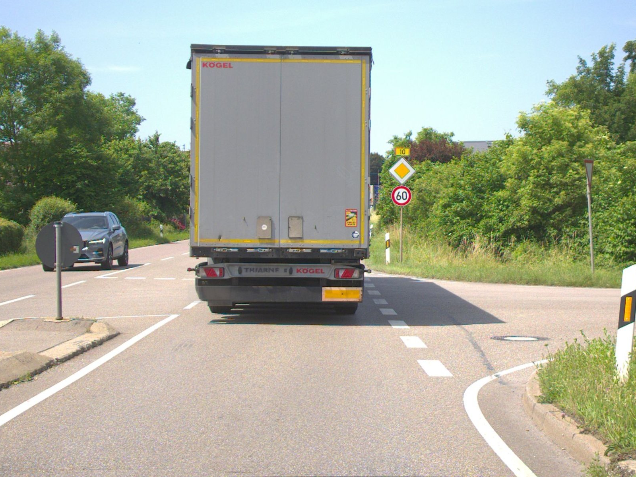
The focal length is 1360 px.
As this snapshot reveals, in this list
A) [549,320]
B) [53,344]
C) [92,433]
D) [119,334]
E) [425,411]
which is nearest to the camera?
[92,433]

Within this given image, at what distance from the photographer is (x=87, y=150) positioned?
68.4 metres

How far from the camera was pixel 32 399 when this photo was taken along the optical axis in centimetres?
1134

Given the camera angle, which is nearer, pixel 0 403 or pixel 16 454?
pixel 16 454

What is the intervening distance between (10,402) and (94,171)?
59056mm

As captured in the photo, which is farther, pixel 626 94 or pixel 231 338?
pixel 626 94

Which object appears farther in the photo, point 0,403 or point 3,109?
point 3,109

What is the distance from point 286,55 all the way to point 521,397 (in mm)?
8343

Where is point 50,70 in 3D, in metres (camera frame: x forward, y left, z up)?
(70.00, 13.73, 8.55)

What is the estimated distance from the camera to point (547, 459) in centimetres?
856

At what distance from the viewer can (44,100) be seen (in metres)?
69.0

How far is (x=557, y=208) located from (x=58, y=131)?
3265cm

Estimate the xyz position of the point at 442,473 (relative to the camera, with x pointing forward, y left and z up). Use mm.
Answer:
(8027, -731, -1375)

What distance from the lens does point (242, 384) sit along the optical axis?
12.6m

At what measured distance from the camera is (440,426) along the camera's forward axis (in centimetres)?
1003

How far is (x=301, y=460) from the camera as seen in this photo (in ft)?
28.1

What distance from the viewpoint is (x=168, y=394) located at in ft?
38.1

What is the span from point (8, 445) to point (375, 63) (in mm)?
10741

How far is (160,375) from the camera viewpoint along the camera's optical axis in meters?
13.2

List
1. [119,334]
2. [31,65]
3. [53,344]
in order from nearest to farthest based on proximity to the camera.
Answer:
[53,344] → [119,334] → [31,65]

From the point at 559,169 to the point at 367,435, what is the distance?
3423cm

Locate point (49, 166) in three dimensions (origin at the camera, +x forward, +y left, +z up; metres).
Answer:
(69.63, 13.68, 3.64)

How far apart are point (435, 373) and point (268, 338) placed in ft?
13.3
